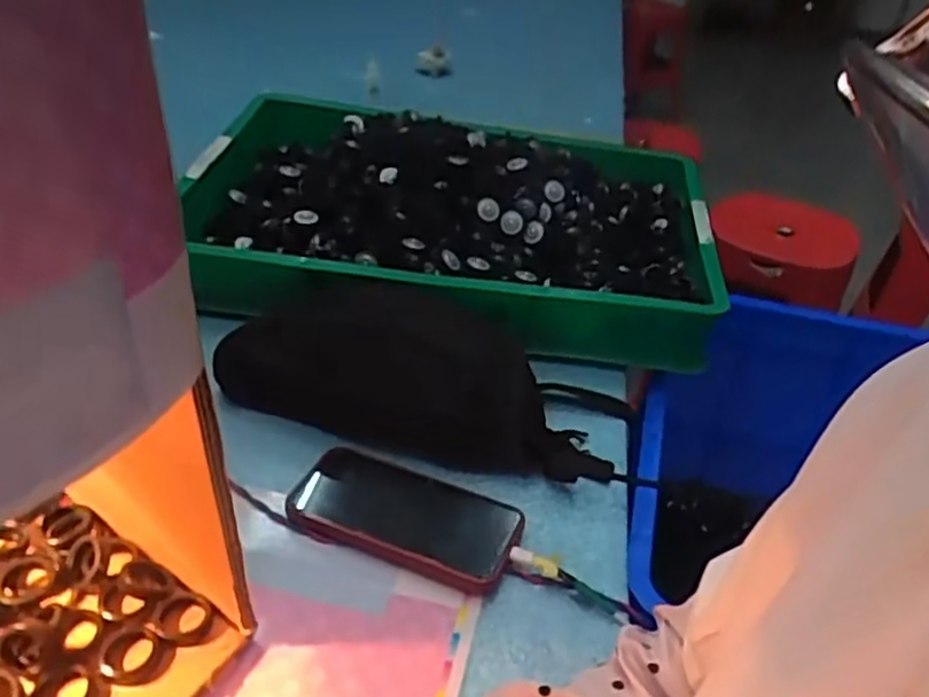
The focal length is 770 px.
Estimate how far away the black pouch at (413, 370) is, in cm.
63.7
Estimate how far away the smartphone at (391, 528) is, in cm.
55.5
